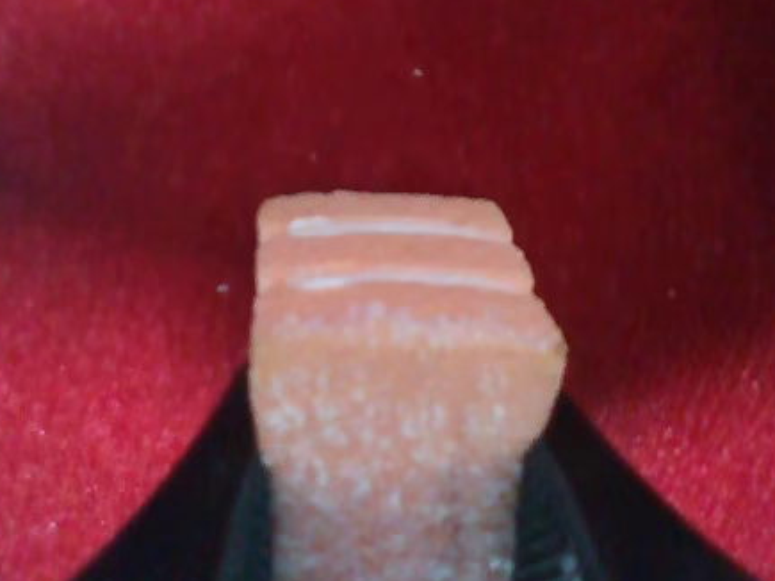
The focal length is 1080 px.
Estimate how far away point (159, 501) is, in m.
0.093
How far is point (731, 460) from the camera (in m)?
0.138
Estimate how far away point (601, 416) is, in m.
0.135
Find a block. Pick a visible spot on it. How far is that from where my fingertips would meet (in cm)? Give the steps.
Where the fingertips would meet: pixel (383, 433), depth ≈ 12.4 cm
Block: pixel (396, 341), depth ≈ 9.0 cm
Forward = object depth - fingertip depth = 9.0 - 12.4 = -3.4 cm
Right of the fingertips ≈ 0.0 cm
Down from the fingertips ≈ -1.6 cm
Straight-line distance = √(forward² + right² + down²) = √((-3.4)² + 0.0² + (-1.6)²) = 3.8 cm
